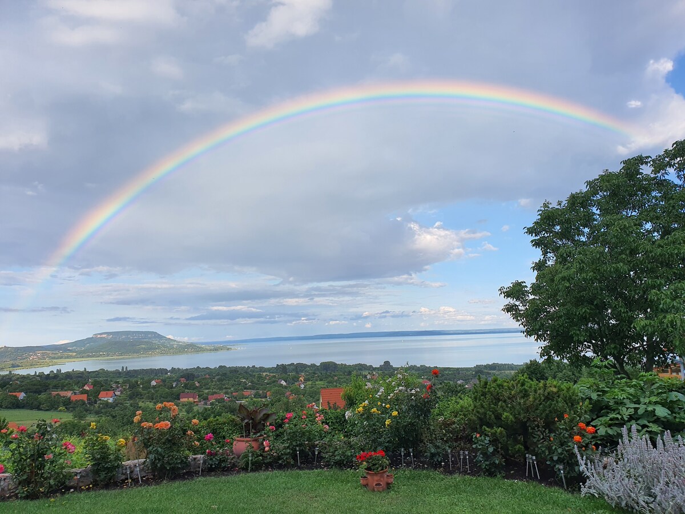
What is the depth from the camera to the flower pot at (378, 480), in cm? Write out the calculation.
Opposite edges: (360, 481), (393, 479)
Actual span across the view ≈ 38.6 cm
Apparent span = √((393 - 360)² + (481 - 479)²) = 33 px
Focal length ≈ 410 px
Depth = focal length × actual span / apparent span = 410 × 38.6 / 33 = 479.6 cm
